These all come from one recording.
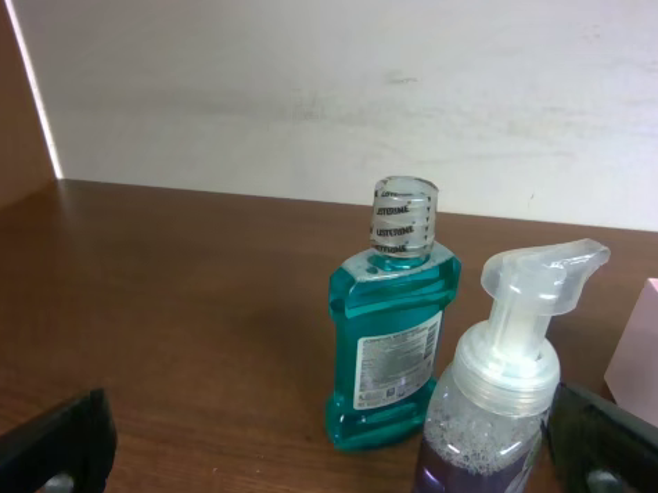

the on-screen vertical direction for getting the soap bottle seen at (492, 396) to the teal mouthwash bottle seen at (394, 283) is up
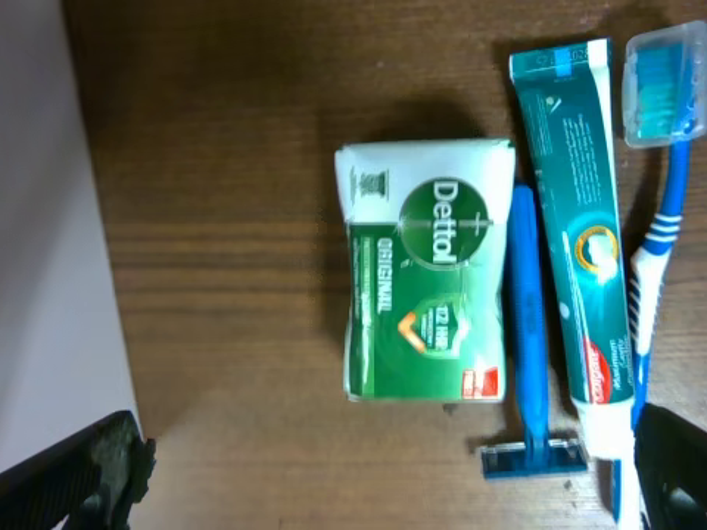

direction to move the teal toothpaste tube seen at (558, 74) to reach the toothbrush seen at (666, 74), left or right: right
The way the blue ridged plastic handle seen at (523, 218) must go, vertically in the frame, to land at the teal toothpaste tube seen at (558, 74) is up.
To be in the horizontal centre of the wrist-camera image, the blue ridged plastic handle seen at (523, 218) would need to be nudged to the left.
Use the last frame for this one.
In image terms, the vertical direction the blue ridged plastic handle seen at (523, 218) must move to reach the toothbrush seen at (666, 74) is up.
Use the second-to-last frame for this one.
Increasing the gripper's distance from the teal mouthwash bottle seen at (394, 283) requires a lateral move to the left.
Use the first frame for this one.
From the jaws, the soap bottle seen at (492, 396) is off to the right as seen in the photo.
